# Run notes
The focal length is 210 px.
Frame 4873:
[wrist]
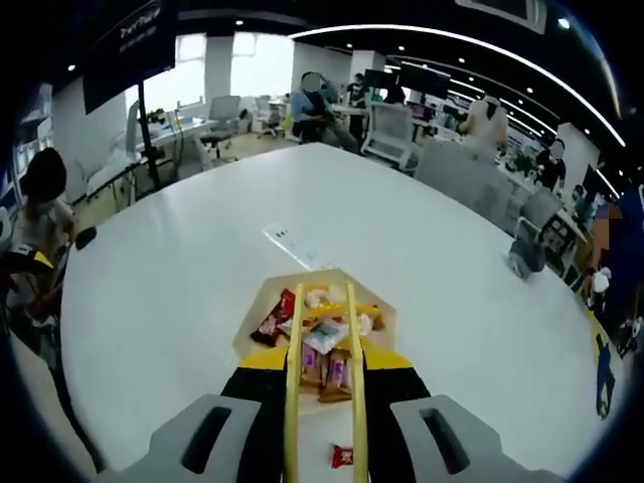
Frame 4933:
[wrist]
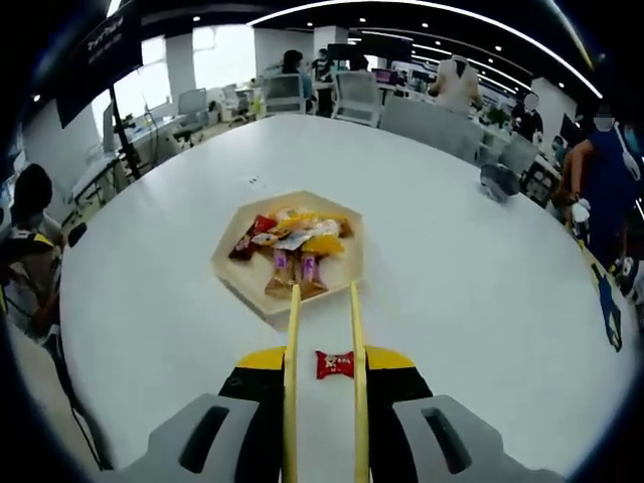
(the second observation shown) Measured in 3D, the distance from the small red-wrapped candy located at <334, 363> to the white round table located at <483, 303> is 23.4cm.
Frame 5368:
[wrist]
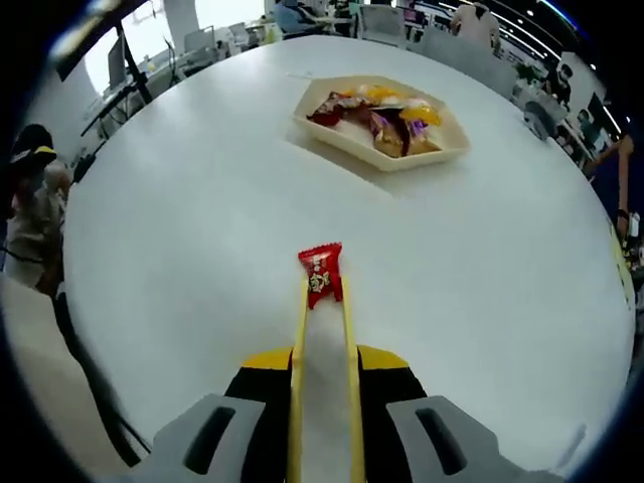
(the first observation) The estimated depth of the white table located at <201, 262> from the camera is 34.9cm.
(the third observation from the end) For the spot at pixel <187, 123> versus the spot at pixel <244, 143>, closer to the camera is the spot at pixel <187, 123>.
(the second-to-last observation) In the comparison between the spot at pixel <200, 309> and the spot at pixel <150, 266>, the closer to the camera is the spot at pixel <200, 309>.
